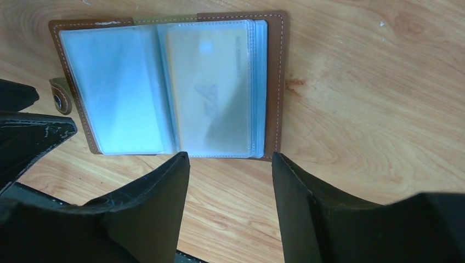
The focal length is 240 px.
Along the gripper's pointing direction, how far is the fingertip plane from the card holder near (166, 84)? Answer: The card holder near (166, 84): 1.8 in.
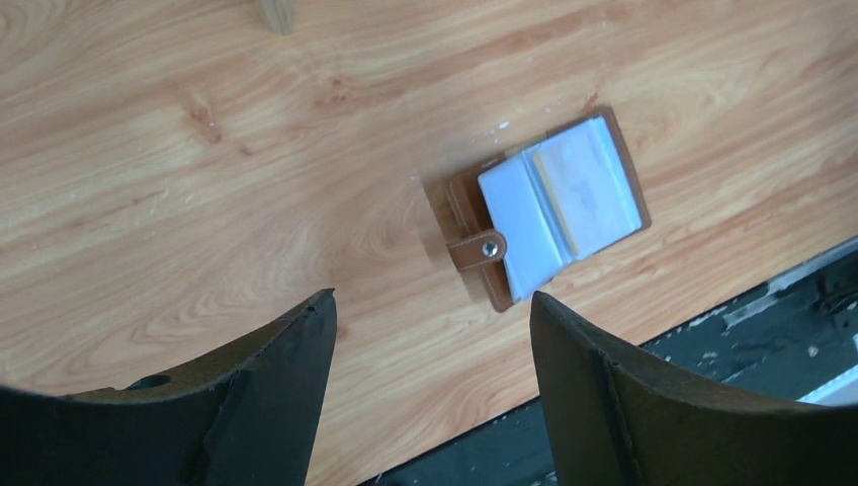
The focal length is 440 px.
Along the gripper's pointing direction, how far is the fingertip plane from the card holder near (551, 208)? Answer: The card holder near (551, 208): 5.9 in.
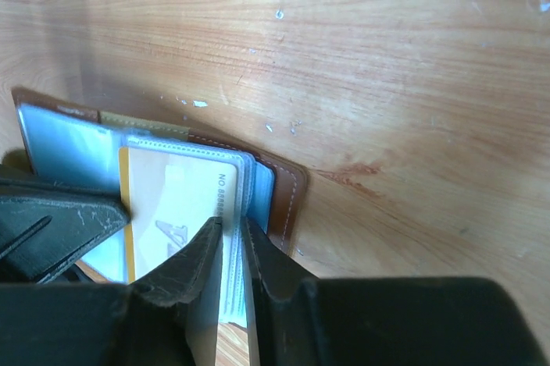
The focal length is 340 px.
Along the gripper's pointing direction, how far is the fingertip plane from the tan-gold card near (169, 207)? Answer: The tan-gold card near (169, 207): 0.3 in.
